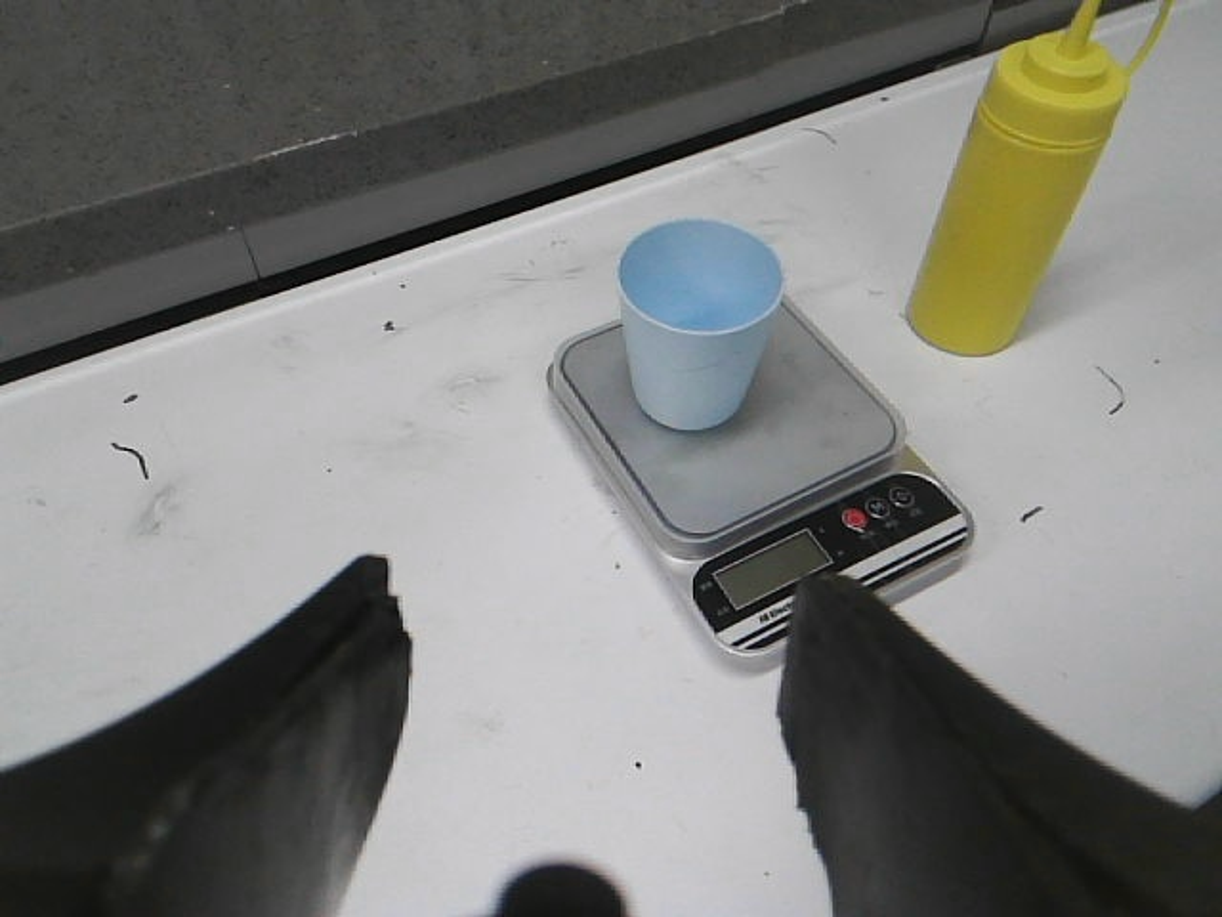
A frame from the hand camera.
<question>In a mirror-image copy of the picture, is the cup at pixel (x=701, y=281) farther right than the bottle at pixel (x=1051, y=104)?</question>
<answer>Yes</answer>
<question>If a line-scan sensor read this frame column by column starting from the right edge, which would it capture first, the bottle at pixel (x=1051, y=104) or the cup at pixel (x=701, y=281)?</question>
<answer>The bottle</answer>
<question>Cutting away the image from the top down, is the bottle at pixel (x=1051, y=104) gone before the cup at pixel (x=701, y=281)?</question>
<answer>Yes</answer>
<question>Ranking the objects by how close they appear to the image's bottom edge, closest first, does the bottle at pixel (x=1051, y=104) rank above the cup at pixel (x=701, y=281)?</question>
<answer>No</answer>
